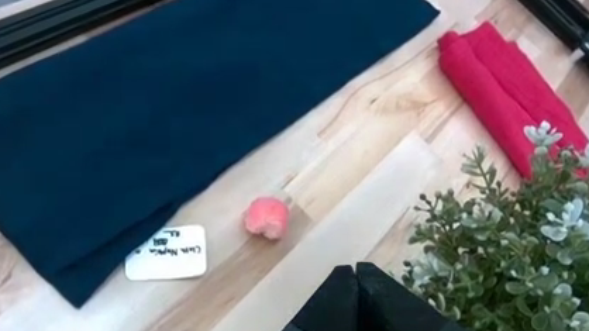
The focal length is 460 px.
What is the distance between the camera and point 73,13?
354mm

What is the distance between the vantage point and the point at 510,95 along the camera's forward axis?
495mm

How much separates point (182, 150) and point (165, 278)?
94 mm

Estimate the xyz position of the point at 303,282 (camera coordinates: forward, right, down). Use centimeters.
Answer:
(31.6, 0.7, 8.2)

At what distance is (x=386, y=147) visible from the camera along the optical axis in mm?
408

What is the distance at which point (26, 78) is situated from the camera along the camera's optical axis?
0.318m

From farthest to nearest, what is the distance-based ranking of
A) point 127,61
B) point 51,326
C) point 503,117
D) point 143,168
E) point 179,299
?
point 503,117 → point 127,61 → point 143,168 → point 179,299 → point 51,326

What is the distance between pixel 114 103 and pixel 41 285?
13.4 centimetres

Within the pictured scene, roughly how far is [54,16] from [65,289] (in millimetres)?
205

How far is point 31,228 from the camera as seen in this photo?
27.0 centimetres

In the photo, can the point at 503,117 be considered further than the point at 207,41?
Yes

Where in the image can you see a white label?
[165, 251]

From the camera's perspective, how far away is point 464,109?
1.547 ft

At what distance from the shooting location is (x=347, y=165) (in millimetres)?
381

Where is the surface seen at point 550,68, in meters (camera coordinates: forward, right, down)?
(0.574, 0.323, -0.122)

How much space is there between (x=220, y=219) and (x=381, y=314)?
0.825 ft

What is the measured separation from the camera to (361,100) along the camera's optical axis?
425mm

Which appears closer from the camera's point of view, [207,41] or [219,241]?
[219,241]
